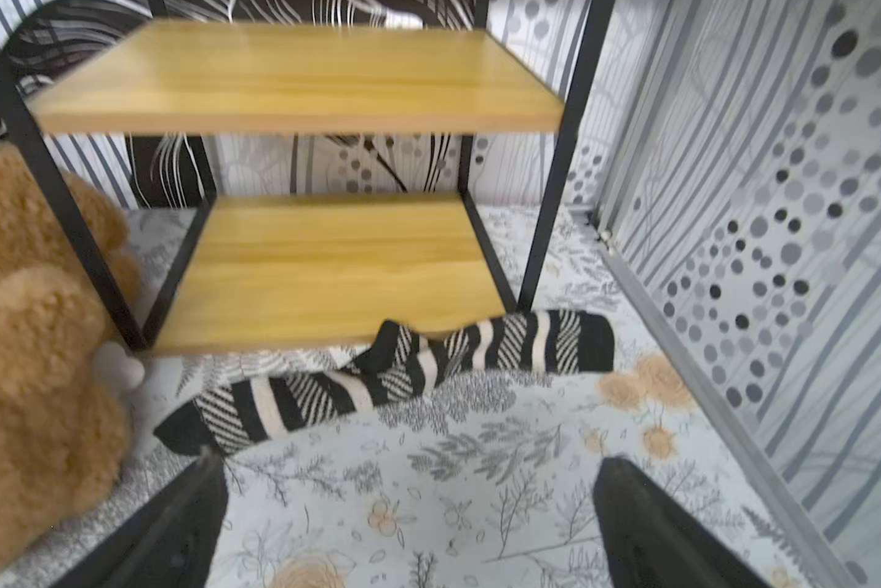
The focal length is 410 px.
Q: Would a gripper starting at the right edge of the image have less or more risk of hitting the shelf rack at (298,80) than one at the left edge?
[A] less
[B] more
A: A
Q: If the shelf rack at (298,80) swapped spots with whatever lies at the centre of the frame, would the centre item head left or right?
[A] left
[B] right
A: A
